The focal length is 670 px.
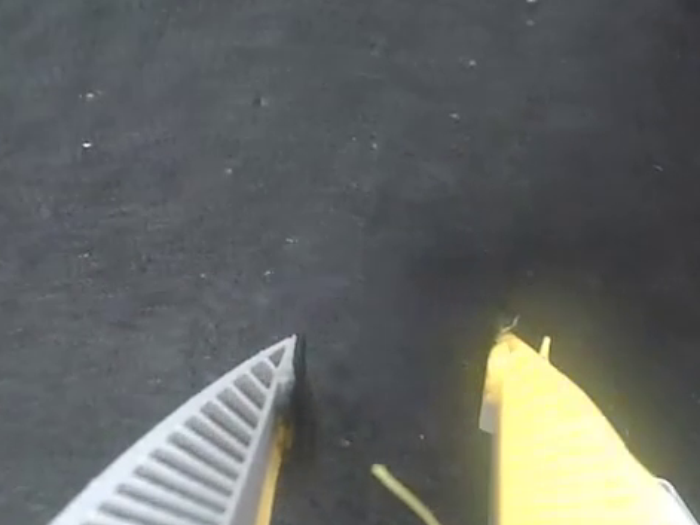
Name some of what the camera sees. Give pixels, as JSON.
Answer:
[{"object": "thin yellowish thread", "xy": [421, 513]}]

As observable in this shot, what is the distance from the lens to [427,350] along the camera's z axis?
0.574 feet

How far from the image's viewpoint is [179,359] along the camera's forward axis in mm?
176

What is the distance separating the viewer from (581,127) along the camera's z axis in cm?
15.8

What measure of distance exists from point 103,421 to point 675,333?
0.15m

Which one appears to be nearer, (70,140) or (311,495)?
(70,140)

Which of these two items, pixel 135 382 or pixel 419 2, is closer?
pixel 419 2

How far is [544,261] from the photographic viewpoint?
0.550 feet

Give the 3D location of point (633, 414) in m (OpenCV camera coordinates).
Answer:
(0.077, 0.041, 0.180)

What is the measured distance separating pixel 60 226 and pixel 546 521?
0.426ft

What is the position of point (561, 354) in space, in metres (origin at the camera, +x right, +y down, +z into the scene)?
(0.055, 0.024, 0.175)

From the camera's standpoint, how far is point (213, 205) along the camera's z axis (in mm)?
163

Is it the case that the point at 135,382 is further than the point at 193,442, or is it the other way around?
the point at 135,382

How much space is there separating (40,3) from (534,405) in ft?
0.43

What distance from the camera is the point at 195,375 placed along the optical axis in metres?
0.18

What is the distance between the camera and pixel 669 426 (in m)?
0.18

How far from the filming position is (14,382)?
0.582 feet

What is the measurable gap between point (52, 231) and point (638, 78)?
0.468ft
